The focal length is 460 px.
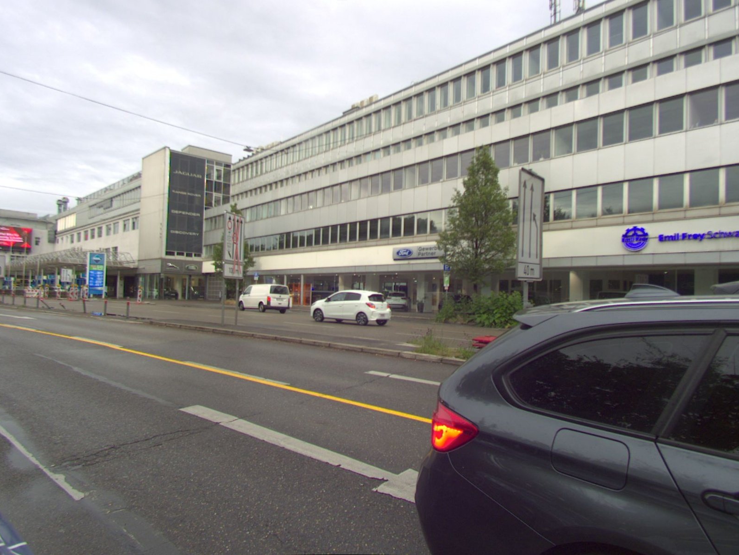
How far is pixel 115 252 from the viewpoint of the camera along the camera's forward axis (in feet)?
230

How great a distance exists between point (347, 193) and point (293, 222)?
6.03 meters

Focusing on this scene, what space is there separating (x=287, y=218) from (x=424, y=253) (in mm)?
18413

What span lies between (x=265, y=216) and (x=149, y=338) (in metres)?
37.5

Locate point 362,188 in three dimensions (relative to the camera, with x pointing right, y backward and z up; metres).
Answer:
(-0.63, -40.31, 7.53)

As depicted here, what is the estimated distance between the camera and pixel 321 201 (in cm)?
4175

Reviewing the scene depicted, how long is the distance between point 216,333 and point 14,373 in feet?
21.7

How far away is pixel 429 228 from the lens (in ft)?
107

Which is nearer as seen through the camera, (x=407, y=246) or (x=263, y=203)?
(x=407, y=246)

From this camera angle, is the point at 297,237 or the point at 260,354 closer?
the point at 260,354

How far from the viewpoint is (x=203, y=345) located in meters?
11.1

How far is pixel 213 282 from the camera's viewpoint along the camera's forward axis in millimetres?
59260

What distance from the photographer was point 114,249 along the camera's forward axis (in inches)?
2797

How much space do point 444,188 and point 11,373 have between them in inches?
1076

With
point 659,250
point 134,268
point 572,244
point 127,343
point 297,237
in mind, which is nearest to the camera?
point 127,343

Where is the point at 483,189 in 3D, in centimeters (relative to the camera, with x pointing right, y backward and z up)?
(609, -2516, 458)

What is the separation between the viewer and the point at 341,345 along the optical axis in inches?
415

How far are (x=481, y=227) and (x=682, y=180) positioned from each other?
406 inches

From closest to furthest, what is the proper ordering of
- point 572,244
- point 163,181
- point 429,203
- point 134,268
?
point 572,244
point 429,203
point 163,181
point 134,268

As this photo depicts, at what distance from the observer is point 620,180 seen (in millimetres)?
23533

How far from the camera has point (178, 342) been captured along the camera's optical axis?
11.7 metres

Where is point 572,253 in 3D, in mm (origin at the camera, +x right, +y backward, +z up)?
(10634, -24857, 1247)

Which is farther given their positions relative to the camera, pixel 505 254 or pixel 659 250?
pixel 505 254
